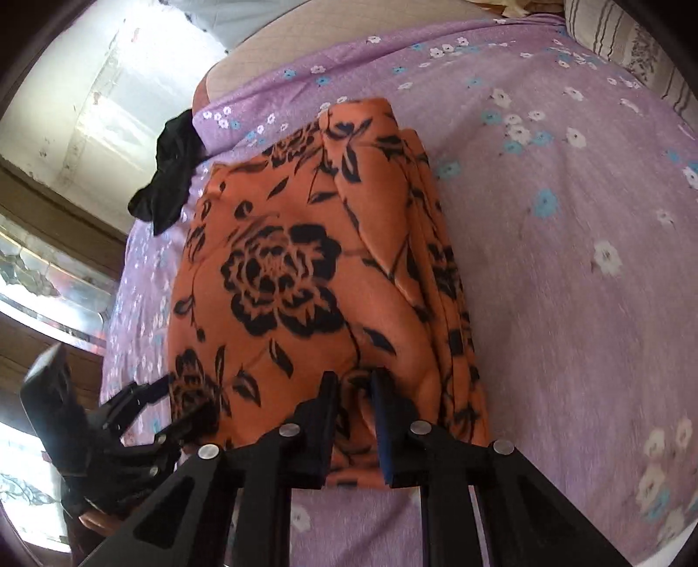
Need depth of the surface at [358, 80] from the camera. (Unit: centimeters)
32.2 centimeters

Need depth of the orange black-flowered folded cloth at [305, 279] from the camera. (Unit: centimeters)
13.8 centimeters

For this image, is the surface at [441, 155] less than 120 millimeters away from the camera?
no

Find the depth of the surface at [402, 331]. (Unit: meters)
0.110 meters

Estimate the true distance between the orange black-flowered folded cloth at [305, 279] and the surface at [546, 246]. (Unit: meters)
0.150 meters

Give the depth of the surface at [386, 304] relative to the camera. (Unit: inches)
4.5 inches

